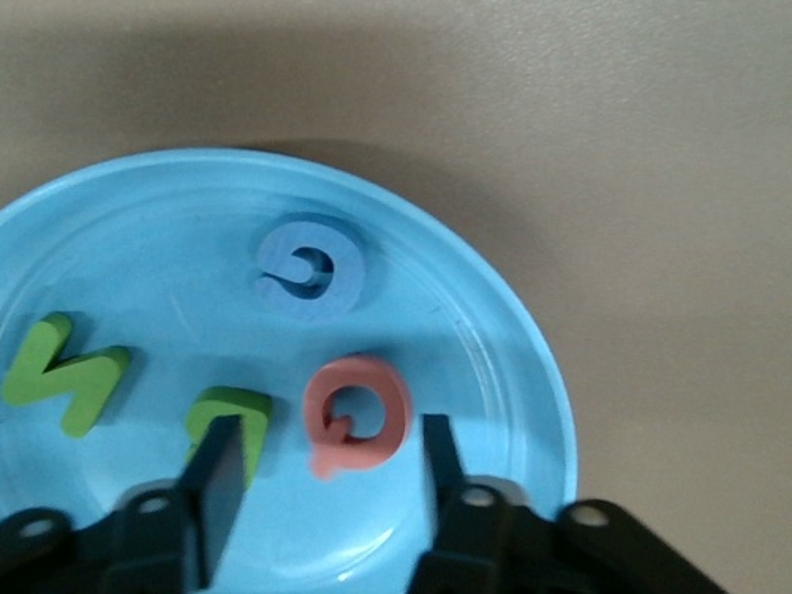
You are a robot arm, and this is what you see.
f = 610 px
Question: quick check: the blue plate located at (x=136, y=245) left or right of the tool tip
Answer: left

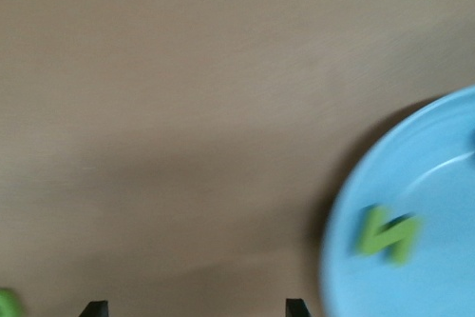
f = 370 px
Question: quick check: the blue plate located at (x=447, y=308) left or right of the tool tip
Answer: right

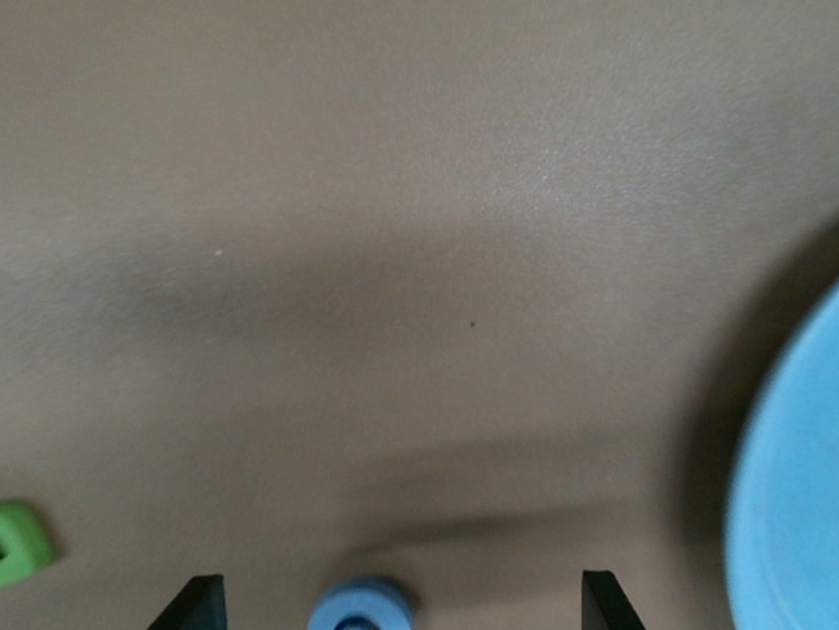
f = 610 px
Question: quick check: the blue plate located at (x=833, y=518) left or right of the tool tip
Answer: right

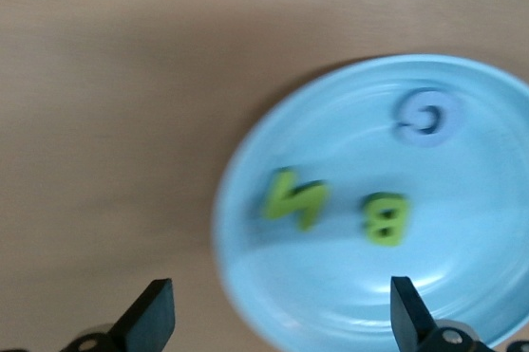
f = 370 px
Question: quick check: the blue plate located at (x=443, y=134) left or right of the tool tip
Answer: right

